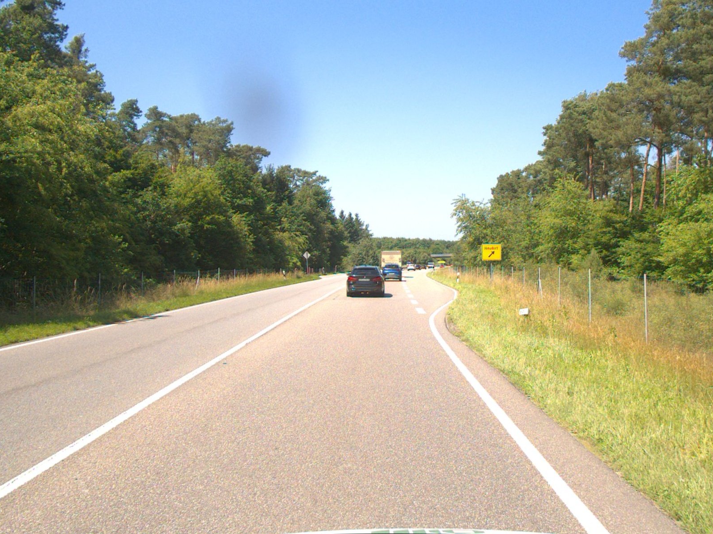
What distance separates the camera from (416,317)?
21584 millimetres

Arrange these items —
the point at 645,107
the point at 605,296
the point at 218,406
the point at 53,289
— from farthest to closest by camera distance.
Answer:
1. the point at 645,107
2. the point at 53,289
3. the point at 605,296
4. the point at 218,406

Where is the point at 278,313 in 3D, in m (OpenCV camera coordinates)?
(-2.38, 1.37, 22.16)

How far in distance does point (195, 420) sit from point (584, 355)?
279 inches

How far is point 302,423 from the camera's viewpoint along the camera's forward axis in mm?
6983

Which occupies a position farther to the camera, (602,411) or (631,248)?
(631,248)

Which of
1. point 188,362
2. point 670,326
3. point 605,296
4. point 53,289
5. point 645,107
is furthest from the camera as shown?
point 645,107

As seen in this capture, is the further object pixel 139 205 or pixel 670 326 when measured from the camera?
pixel 139 205

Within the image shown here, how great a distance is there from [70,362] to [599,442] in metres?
8.21

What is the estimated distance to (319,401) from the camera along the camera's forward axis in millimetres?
8244

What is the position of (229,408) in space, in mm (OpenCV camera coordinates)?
(-1348, 1441, 7755)

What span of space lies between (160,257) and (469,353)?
40133 mm

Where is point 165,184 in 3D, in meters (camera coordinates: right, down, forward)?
(-15.22, -6.26, 58.35)

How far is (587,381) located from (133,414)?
536 centimetres

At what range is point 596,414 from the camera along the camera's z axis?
7032mm

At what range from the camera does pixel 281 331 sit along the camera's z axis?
1659 cm

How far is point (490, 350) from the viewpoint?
40.9 ft

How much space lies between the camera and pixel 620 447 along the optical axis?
232 inches

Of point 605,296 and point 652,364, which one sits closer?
point 652,364

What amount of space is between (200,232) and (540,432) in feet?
174

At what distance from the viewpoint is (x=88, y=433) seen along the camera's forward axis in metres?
6.60

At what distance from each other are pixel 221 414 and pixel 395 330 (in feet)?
33.2

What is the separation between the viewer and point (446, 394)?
8681 millimetres
